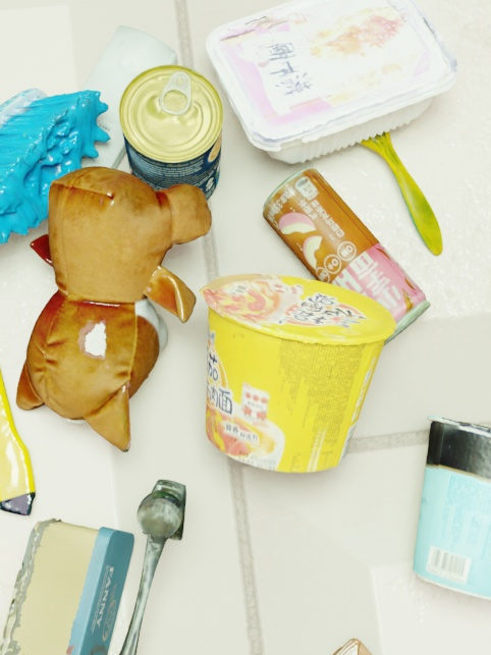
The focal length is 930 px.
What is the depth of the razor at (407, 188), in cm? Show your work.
Edge pixels: (368, 138), (442, 253)
Real size across the view ~ 11.3 cm
Size in the image = sqrt((442 - 368)**2 + (253 - 138)**2) = 137 px
Depth = focal length * real size / size in the image = 930 * 11.3 / 137 = 76.7 cm
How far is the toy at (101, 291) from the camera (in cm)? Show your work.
Edge pixels: (180, 185), (122, 451)
Real size across the view ~ 20.3 cm
Size in the image = sqrt((180 - 122)**2 + (451 - 185)**2) = 272 px
Depth = focal length * real size / size in the image = 930 * 20.3 / 272 = 69.4 cm
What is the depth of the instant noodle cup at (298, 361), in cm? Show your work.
Edge pixels: (298, 277), (298, 473)
Real size across the view ~ 14.2 cm
Size in the image = 473 - 277 = 196 px
Depth = focal length * real size / size in the image = 930 * 14.2 / 196 = 67.4 cm
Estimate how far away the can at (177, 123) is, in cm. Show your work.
Edge pixels: (168, 65), (168, 188)
Real size across the view ~ 9.5 cm
Size in the image = 188 - 65 = 123 px
Depth = focal length * real size / size in the image = 930 * 9.5 / 123 = 71.8 cm
